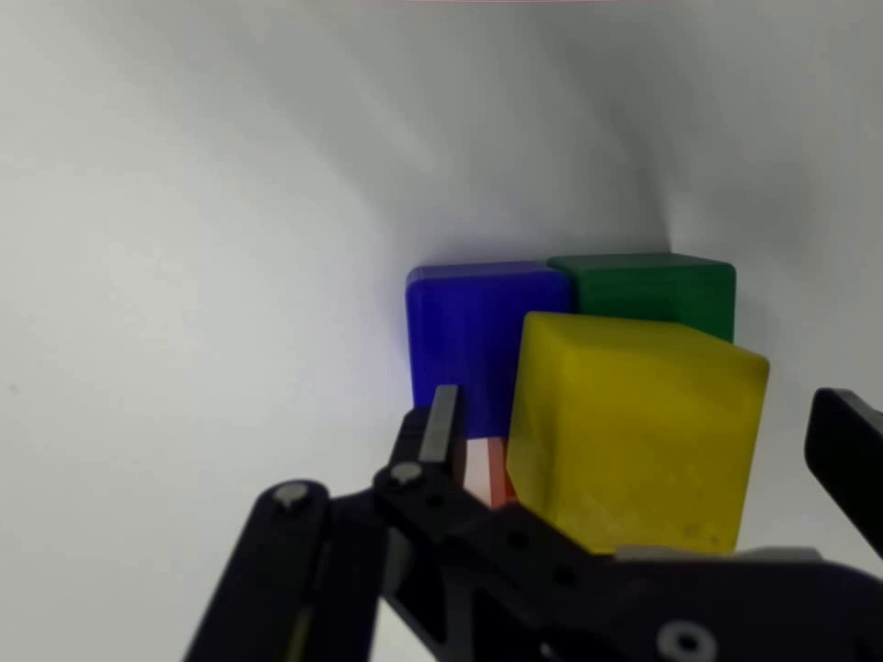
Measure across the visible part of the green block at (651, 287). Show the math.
Physical size ≈ 5.4 cm
Edges: (565, 271), (734, 303)
Size in pixels = √((734 - 565)² + (303 - 271)²) = 172 px
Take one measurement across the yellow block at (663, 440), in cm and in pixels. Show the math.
Physical size ≈ 6.3 cm
Edges: (511, 421), (753, 452)
Size in pixels = √((753 - 511)² + (452 - 421)²) = 244 px
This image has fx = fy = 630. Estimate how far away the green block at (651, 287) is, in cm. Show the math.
Distance from the camera = focal length × physical size / size in pixels = 630 × 5.4 / 172 = 19.8 cm
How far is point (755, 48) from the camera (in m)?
0.23
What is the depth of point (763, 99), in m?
0.24
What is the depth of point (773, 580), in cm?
8.3
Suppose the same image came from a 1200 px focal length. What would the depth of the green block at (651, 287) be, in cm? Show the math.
Distance from the camera = focal length × physical size / size in pixels = 1200 × 5.4 / 172 = 37.7 cm
